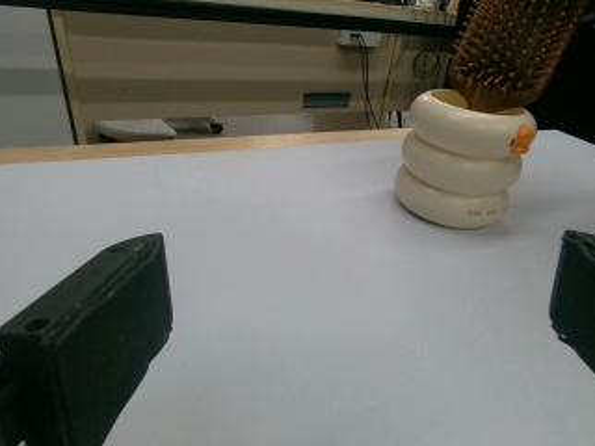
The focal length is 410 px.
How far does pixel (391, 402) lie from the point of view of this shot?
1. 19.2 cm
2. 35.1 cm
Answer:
1.
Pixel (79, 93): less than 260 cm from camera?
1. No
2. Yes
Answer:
2.
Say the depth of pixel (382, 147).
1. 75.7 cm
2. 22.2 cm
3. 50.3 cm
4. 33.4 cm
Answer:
3.
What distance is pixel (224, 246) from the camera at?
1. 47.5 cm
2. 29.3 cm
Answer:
2.
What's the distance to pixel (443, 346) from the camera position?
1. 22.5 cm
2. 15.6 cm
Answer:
1.
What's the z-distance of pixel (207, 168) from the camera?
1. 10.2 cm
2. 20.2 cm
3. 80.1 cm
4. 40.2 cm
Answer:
4.
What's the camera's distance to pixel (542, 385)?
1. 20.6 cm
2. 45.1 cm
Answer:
1.
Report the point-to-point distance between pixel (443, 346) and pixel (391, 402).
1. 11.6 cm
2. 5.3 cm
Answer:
2.
